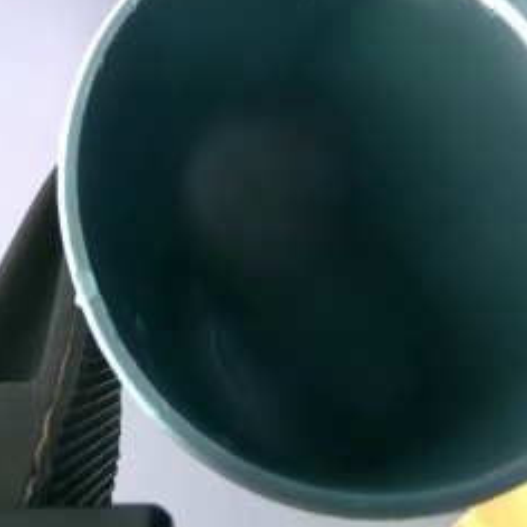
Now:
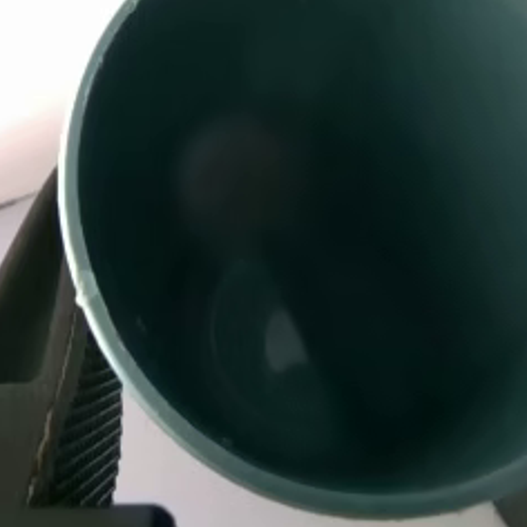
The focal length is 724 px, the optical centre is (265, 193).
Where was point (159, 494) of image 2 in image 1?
hidden
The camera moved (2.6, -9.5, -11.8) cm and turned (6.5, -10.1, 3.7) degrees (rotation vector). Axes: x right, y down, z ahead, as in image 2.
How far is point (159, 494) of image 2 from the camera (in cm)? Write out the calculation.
Same point in image 1: hidden, so can't triangulate
Depth by eye: about 44.2 cm
